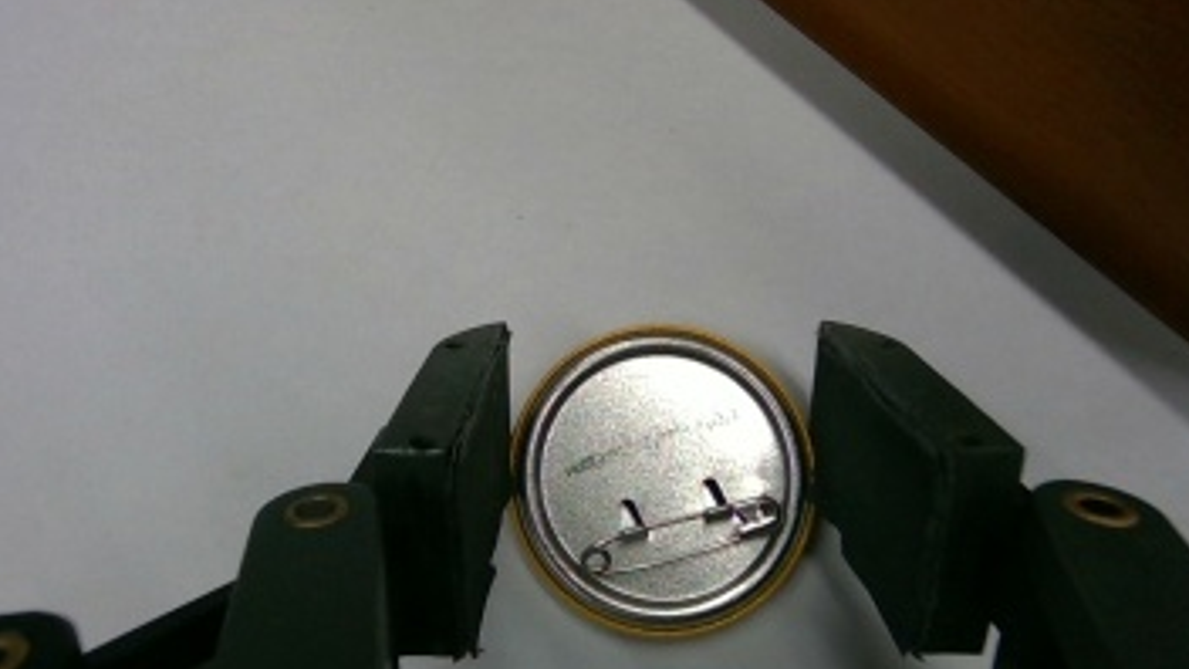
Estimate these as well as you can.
how wide would u say the round pin badge at (656, 444) is
A rough figure will do.
Something like 35mm.
Quick one: depth of the round pin badge at (656, 444)? A rough figure will do.
Somewhere near 92mm.
